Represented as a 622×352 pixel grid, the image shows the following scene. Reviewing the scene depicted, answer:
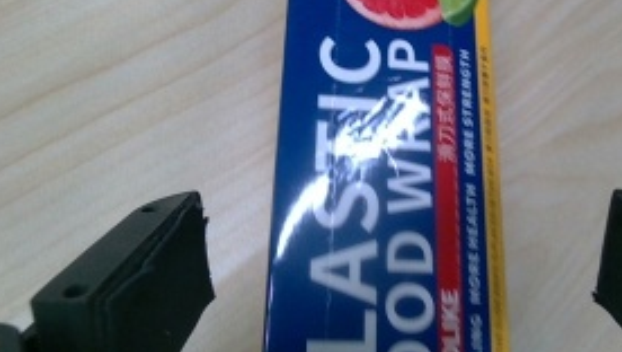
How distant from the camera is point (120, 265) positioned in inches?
2.80

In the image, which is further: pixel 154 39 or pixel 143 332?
pixel 154 39

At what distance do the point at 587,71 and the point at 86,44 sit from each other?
17.6 cm

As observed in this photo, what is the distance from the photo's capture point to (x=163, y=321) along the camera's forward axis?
0.08 metres

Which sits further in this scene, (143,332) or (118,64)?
(118,64)

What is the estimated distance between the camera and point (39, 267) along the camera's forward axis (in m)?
0.14

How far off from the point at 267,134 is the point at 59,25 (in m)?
0.07

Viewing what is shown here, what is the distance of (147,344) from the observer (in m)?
0.07

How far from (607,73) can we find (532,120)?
0.04m

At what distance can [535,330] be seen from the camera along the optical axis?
148 mm

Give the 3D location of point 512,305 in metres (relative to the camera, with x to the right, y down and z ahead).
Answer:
(0.065, 0.041, 0.150)

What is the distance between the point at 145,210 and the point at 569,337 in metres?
0.13

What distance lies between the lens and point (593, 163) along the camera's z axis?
0.17 m

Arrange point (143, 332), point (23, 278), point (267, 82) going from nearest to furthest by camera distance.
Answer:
point (143, 332) < point (23, 278) < point (267, 82)

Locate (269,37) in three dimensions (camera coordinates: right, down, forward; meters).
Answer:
(-0.014, -0.047, 0.168)

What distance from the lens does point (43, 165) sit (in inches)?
5.86

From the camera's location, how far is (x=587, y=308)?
152mm

